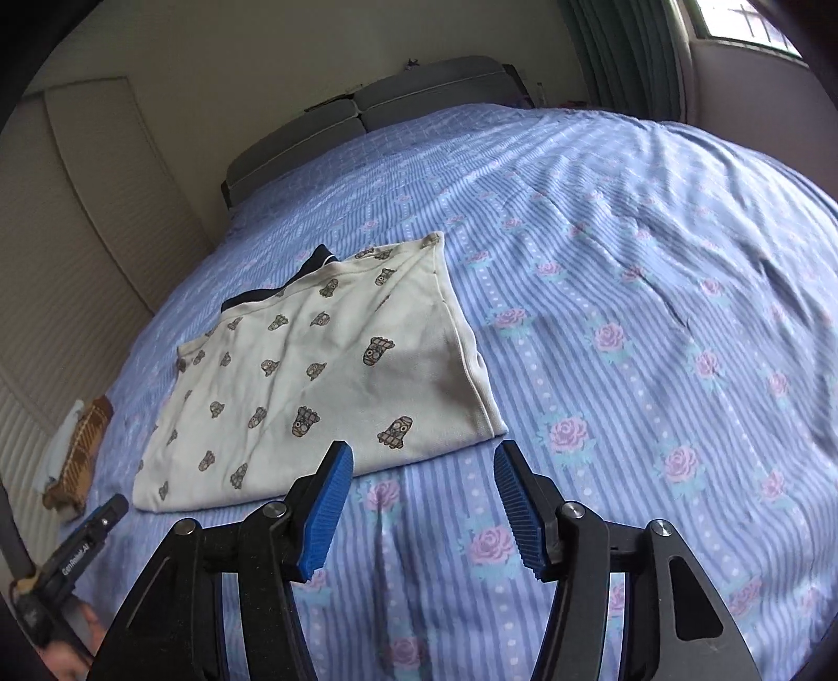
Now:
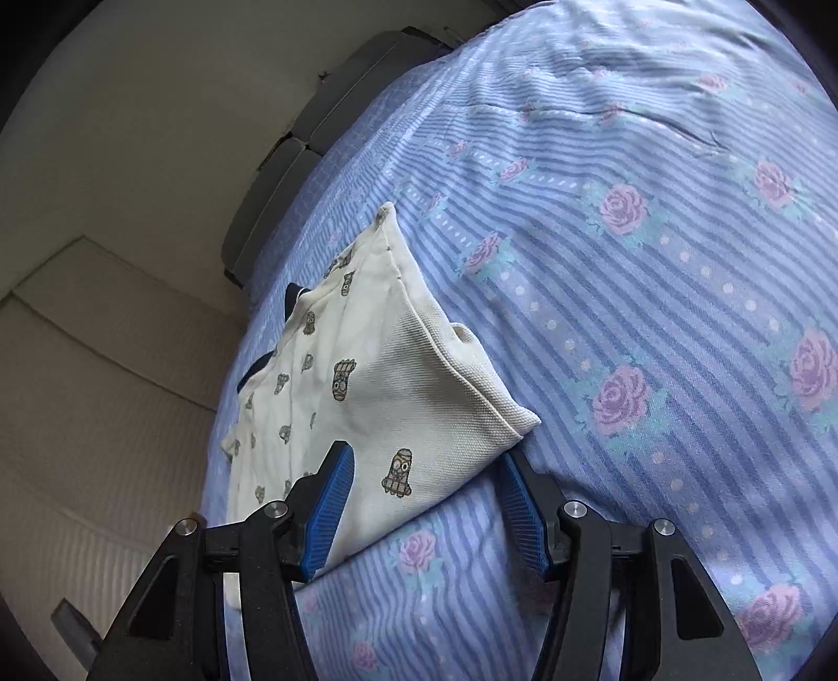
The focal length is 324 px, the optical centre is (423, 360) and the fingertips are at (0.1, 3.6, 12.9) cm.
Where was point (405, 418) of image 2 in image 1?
[416, 397]
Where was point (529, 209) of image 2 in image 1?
[551, 306]
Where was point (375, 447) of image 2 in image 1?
[382, 409]
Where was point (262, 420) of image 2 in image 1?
[245, 346]
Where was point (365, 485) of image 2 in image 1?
[362, 433]
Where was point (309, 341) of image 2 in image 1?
[325, 302]
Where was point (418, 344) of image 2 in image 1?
[450, 354]
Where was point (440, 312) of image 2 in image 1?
[472, 341]
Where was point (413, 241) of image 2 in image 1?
[453, 275]
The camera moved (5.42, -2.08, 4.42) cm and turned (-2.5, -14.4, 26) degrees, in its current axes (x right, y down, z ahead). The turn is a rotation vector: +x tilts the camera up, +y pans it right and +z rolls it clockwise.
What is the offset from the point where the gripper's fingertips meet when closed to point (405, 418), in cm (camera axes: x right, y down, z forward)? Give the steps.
Match in image 1: (416, 397)
Lens distortion: small
With the camera's turn undone = (416, 397) rotated by (2.5, 14.4, -26) degrees = (510, 365)
Disparity in x = 510 - 405 = 105 px
Pixels from centre = 510 - 423 = 87 px
Depth = (focal length · move right - pixels from centre · move ahead) / disparity = (324 · 5.42 - 87 · 4.42) / 105 = (1756.08 - 384.54) / 105 = 1371.54 / 105 = 13.1 cm
Right of the camera = (x - centre x) · depth / focal length = (405 - 423) · 13.1 / 324 = -0.7 cm
Down from the camera = (y - centre y) · depth / focal length = (418 - 360) · 13.1 / 324 = 2.3 cm
From the fingertips = (right, down, depth) - fingertips = (-0.7, 2.3, 13.1) - (0.1, 3.6, 12.9) = (-0.8, -1.3, 0.2) cm
Between the fingers? maybe
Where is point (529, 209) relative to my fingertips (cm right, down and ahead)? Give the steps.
Match in image 1: (551, 306)
Lens distortion: large, but it mostly cancels out here
With the camera's turn undone = (551, 306) rotated by (2.5, 14.4, -26) degrees = (609, 205)
Disparity in x = 609 - 529 = 80 px
Pixels from centre = 609 - 423 = 186 px
Depth = (focal length · move right - pixels from centre · move ahead) / disparity = (324 · 5.42 - 186 · 4.42) / 80 = (1756.08 - 822.12) / 80 = 933.96 / 80 = 11.7 cm
Right of the camera ≈ 4.3 cm
Down from the camera ≈ -6.2 cm
From the fingertips = (right, down, depth) - fingertips = (4.3, -6.2, 11.7) - (0.1, 3.6, 12.9) = (4.2, -9.8, -1.2) cm
Between the fingers? no
